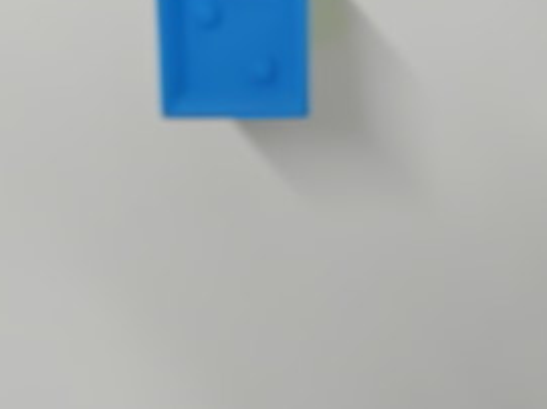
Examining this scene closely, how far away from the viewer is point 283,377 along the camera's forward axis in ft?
1.684

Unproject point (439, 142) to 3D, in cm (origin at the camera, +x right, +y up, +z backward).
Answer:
(7.7, 2.9, -47.6)

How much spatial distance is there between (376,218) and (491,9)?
0.363 ft

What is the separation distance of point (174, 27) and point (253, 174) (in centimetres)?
13.6

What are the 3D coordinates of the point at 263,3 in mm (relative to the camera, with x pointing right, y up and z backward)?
(-4, 71, -354)

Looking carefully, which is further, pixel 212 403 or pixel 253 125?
pixel 212 403

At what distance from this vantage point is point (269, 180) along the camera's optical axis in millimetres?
480

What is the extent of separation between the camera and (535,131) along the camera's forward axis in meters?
0.476

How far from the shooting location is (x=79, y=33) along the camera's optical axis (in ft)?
1.499

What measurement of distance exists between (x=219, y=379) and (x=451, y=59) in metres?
0.194

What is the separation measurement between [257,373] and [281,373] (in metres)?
0.012

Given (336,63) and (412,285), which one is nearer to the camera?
(336,63)

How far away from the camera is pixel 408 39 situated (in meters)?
0.461

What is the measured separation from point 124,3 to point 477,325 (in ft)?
0.756

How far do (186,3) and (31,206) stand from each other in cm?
17.0

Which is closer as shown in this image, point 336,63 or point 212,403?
point 336,63

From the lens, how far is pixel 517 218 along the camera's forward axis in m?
0.489

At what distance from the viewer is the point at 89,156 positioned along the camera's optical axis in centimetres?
47.5

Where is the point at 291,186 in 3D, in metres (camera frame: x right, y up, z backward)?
(0.009, 0.009, -0.482)

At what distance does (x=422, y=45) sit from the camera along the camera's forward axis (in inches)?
18.18

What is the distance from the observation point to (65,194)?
1.577 feet
